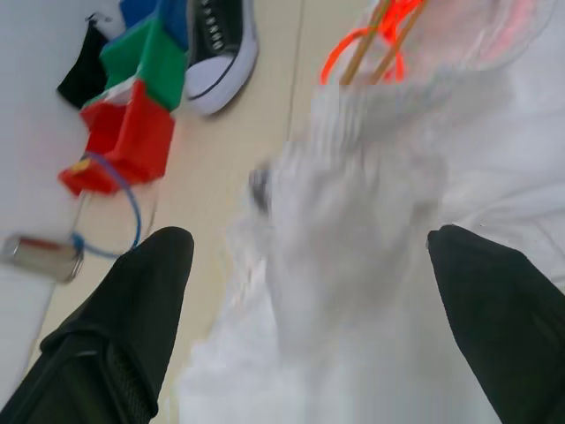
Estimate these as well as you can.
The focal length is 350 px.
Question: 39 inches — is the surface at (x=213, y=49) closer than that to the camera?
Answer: yes

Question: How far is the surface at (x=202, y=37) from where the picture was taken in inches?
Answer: approx. 17.6 inches

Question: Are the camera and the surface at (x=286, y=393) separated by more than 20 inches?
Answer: no

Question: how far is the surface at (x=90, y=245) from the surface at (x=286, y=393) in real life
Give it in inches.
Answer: approx. 15.7 inches

